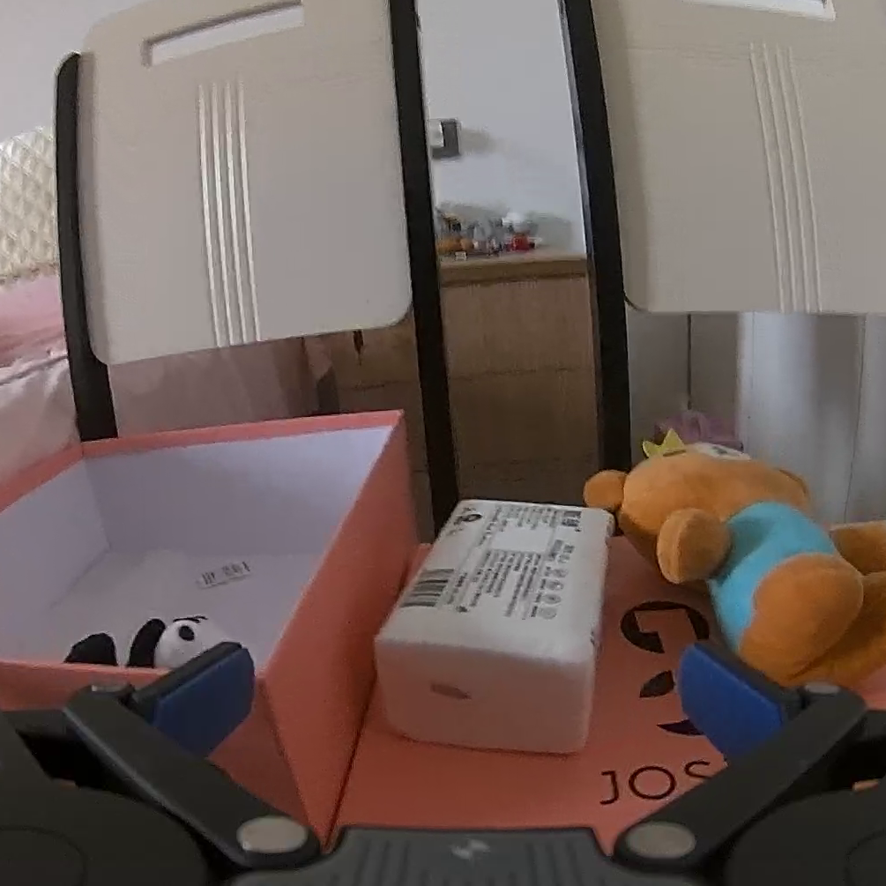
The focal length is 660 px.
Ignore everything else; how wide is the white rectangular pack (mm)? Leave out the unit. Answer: 83
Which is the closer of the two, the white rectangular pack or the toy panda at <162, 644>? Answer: white rectangular pack
